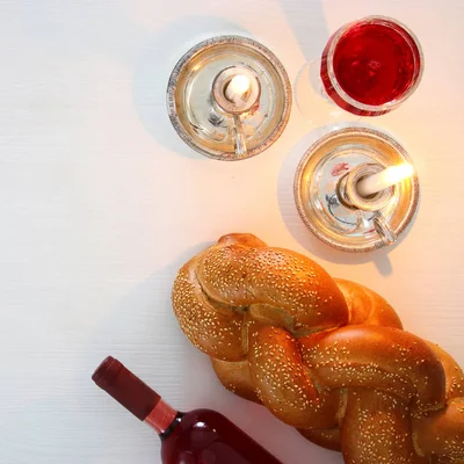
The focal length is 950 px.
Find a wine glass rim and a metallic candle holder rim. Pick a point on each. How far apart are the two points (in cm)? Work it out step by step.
Wine glass rim: pixel (346, 94), depth ≈ 80.7 cm
Metallic candle holder rim: pixel (222, 42), depth ≈ 85.8 cm
Difference in the image plane ≈ 11.3 cm
Depth difference = 85.8 - 80.7 = 5.1 cm
Straight-line distance = √(difference in the image plane² + depth difference²) = √(11.3² + 5.1²) = 12.4 cm
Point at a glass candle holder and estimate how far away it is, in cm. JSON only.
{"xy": [343, 195], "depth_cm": 84.1}
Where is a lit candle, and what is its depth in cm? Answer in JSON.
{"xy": [384, 179], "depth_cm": 77.5}
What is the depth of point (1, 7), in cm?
86.2
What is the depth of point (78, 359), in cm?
85.7
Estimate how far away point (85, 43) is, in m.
0.865
